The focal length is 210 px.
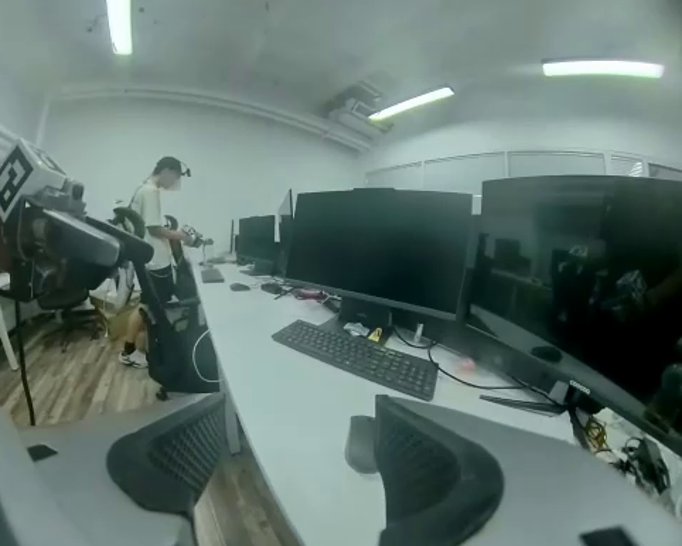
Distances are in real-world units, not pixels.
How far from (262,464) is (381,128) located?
14.217 feet

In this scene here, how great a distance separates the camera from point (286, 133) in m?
3.01

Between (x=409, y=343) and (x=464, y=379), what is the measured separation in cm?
20.4

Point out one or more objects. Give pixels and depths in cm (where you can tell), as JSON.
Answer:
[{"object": "person", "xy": [157, 232]}, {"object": "mouse", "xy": [362, 443], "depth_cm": 25.5}]

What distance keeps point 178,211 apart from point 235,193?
80.6cm

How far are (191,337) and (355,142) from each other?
3961mm

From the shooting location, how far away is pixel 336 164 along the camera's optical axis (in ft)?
11.99

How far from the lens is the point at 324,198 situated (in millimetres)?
691

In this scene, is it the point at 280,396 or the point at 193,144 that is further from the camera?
the point at 193,144

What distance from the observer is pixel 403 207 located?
0.59 meters

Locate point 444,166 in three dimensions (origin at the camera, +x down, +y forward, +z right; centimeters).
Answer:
(-154.0, 291.0, 153.5)

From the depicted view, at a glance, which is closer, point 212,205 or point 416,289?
point 416,289

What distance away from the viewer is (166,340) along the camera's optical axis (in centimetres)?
65.8

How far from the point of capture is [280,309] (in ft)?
2.67

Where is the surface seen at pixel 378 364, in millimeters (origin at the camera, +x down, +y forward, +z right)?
(208, 471, 91)

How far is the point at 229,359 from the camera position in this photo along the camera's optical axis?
1.372 feet

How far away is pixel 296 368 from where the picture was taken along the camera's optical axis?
0.44 metres

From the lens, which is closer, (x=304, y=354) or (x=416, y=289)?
(x=304, y=354)
